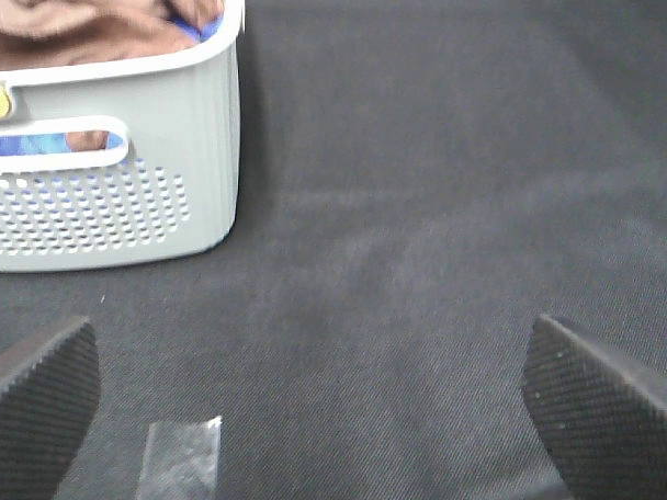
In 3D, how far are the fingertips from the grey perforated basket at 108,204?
Something like 274 mm.
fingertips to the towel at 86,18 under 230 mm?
No.
